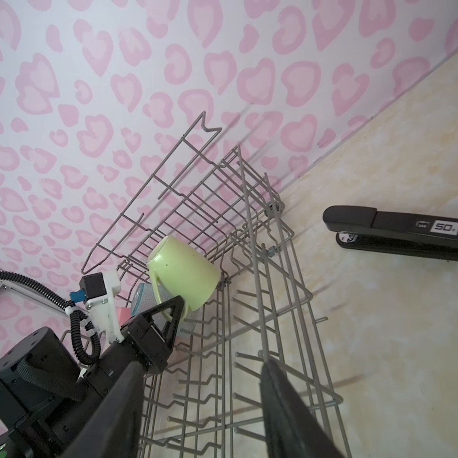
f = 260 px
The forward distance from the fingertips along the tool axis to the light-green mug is 26.4 centimetres.
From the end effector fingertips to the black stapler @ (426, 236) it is 29.5 centimetres.
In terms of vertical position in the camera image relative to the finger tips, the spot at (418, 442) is further down.
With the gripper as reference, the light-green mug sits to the left.
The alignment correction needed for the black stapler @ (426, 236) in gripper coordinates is 23.8 centimetres right and 3.6 centimetres down.
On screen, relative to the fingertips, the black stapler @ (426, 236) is higher.
